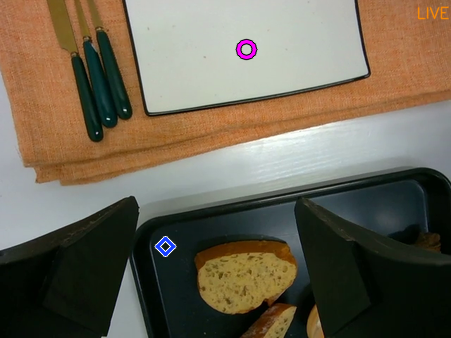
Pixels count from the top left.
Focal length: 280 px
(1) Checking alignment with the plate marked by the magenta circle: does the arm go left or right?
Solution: right
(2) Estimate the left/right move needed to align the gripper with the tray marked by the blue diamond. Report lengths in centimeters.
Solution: 6.1 left
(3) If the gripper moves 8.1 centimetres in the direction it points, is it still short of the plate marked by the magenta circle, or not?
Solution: yes
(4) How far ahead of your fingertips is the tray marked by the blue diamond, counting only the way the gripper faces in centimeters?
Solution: 4.7
